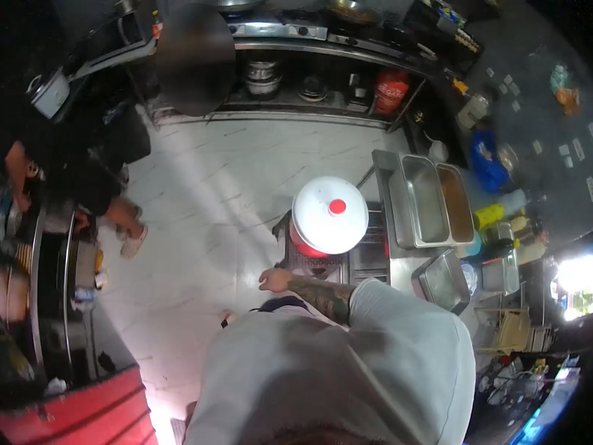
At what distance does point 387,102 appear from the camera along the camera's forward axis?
63.15 inches

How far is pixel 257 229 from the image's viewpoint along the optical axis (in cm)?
150.1

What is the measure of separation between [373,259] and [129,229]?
5.777ft

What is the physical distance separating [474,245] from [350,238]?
53.0 cm

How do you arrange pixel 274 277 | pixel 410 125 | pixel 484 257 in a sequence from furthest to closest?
1. pixel 410 125
2. pixel 484 257
3. pixel 274 277

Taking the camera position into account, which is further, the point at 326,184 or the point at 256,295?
the point at 256,295

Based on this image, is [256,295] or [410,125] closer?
[256,295]

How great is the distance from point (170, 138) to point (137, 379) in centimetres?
189.0

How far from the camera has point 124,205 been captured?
133.7 centimetres

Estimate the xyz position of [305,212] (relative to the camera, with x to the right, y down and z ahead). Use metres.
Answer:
(0.029, -0.033, 0.734)

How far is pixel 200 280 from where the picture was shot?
4.443 ft

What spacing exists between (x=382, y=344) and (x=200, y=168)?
1.664m

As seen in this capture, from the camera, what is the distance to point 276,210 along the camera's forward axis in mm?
1561

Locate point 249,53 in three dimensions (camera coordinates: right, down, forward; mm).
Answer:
(-321, -1267, 1337)

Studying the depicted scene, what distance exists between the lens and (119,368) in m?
1.015

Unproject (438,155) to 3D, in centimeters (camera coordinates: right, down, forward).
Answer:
(111.2, -49.6, 145.8)

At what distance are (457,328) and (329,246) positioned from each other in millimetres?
564

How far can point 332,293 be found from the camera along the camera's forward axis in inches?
19.41

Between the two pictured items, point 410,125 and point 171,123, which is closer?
point 171,123

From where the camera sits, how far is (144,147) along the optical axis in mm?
1464

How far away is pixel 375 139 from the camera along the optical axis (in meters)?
1.914

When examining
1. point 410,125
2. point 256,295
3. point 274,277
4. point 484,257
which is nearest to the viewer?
point 274,277

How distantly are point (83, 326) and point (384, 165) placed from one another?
2.261 metres
